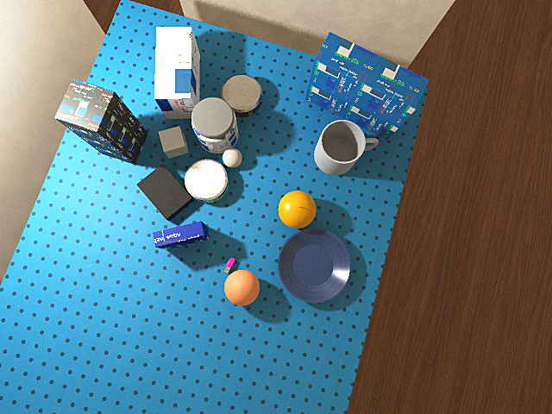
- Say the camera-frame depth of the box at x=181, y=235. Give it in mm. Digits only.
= 713
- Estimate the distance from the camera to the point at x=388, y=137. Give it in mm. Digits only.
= 822
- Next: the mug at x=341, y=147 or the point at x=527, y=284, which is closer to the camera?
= mug at x=341, y=147
